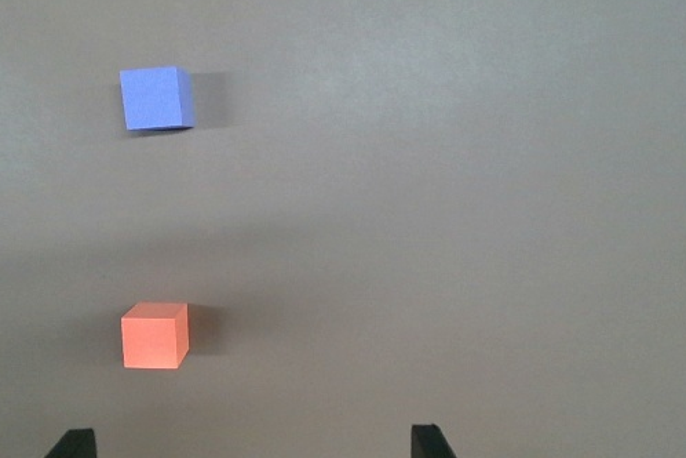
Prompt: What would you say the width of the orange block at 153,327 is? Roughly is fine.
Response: 7 cm

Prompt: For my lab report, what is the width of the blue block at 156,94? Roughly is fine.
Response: 7 cm

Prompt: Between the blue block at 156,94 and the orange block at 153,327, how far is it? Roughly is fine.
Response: 25 cm

